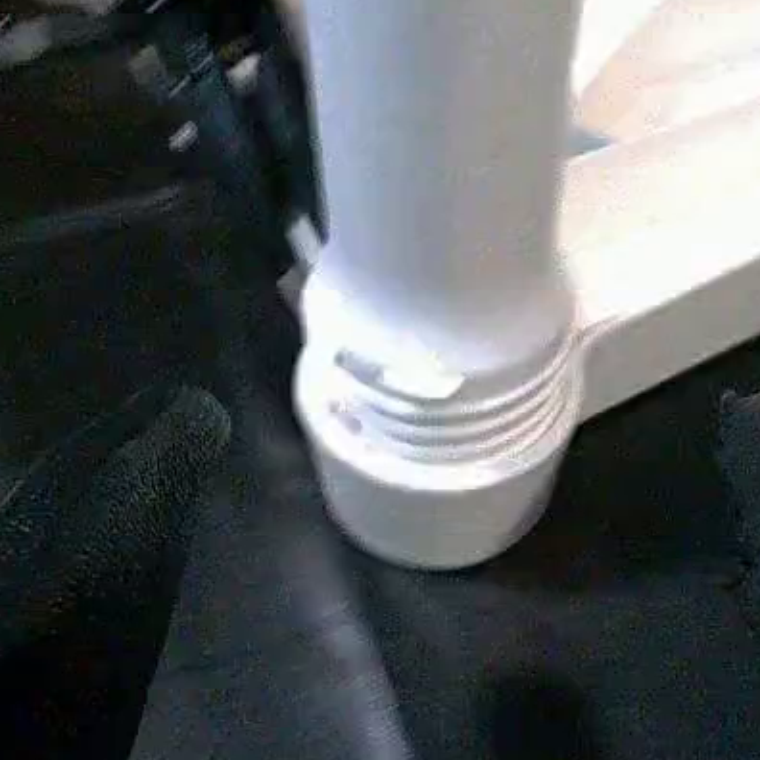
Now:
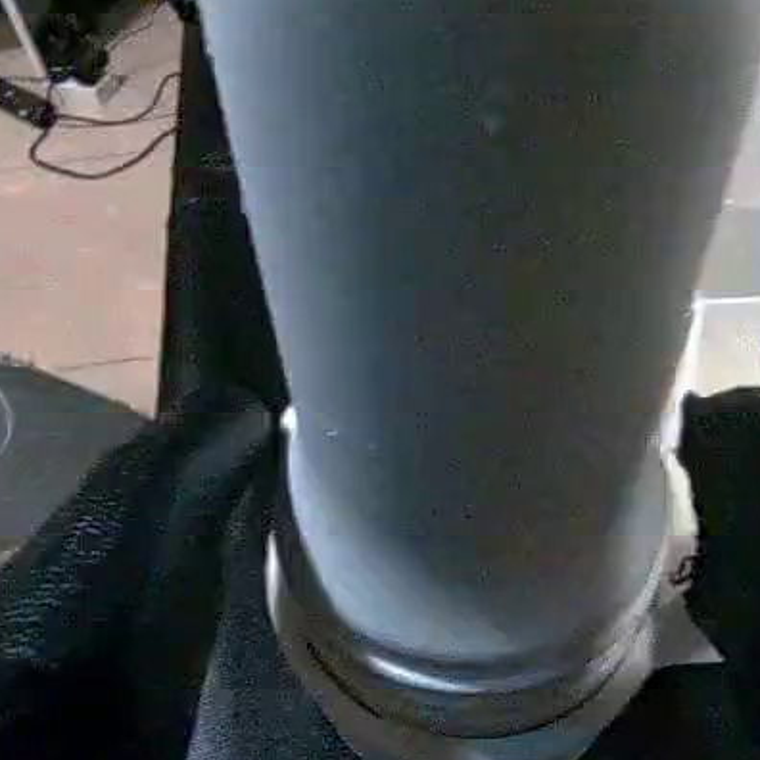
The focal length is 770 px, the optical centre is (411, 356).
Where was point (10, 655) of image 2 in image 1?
on the gripper
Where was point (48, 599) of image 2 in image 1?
on the gripper
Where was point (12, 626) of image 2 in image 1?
on the gripper
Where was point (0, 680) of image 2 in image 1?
on the gripper
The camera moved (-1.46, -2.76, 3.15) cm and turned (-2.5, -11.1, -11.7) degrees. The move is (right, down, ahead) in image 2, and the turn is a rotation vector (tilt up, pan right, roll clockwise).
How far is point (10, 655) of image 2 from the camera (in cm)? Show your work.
Match in image 1: it moves with the camera, so can't triangulate
Depth by eye ≈ 5.9 cm
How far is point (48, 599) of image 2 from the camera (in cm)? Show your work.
Match in image 1: it moves with the camera, so can't triangulate
Depth by eye ≈ 6.3 cm
